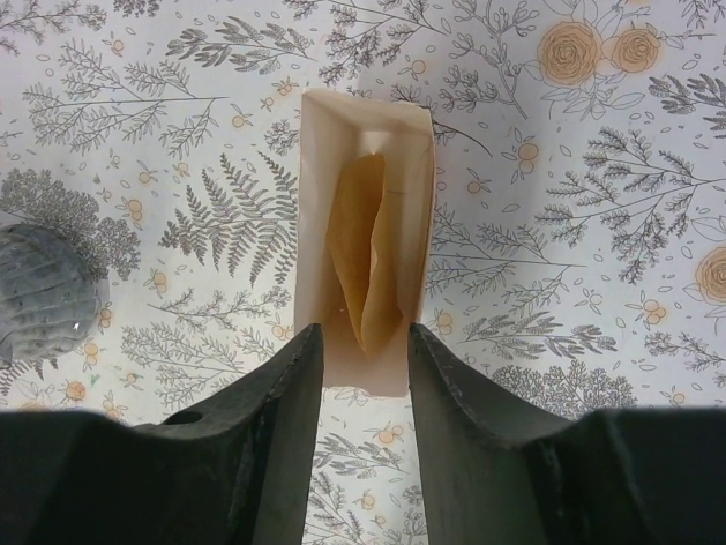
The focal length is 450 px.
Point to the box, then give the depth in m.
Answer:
(393, 146), 0.314 m

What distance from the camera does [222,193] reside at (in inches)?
13.54

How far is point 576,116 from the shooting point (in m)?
0.297

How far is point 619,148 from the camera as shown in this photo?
296 millimetres

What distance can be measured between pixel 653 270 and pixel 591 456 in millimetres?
327

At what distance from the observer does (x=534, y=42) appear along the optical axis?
29.3 cm

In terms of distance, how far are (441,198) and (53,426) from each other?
0.995 feet

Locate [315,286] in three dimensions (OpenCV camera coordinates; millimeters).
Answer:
(-24, 7, 227)

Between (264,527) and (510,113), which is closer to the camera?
(264,527)

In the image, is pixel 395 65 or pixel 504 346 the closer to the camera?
pixel 395 65

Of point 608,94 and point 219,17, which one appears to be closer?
point 608,94

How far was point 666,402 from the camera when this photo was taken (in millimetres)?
318

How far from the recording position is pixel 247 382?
9.6cm

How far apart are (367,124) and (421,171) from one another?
0.165 ft

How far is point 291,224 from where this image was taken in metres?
0.339

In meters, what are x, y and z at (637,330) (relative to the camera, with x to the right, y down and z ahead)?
(0.194, 0.041, 0.313)

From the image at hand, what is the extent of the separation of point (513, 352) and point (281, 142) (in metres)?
0.229

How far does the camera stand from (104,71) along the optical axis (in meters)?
0.342
